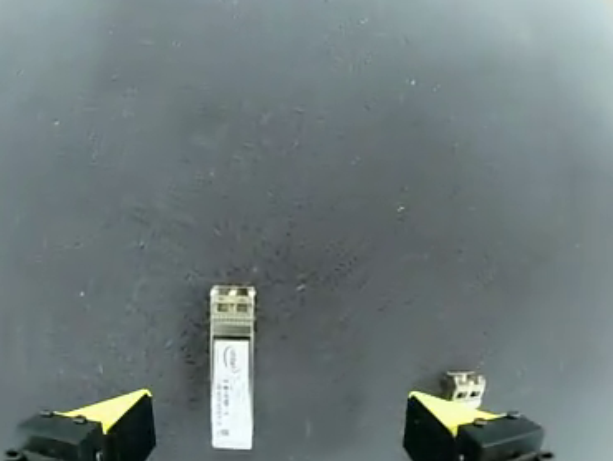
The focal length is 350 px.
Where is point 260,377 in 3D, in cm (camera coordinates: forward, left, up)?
(11.1, 1.5, -5.0)

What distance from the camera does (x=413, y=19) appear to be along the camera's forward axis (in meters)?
0.15

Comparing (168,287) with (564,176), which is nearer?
(168,287)

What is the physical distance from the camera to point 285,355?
4.45 inches

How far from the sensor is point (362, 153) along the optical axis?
0.13 meters

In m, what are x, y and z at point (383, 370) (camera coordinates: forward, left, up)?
(0.116, -0.029, -0.050)

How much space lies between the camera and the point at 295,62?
0.14 m

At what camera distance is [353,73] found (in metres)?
0.14

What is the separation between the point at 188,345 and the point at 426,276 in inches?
3.54

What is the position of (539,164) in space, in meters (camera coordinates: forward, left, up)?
(0.144, -0.116, 0.036)

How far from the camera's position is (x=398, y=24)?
0.484 ft

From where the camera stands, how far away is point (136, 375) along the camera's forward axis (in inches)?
4.11

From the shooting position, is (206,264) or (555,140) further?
(555,140)

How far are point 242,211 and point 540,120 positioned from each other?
16.1 centimetres

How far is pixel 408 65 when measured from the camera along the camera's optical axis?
0.468 feet

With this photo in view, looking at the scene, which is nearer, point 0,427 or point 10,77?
point 0,427

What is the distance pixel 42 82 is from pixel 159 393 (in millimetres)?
152

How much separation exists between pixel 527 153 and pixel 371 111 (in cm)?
8.2

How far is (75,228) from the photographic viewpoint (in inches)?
4.38

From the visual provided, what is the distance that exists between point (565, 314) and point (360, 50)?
0.510ft

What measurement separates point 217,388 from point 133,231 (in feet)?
0.21
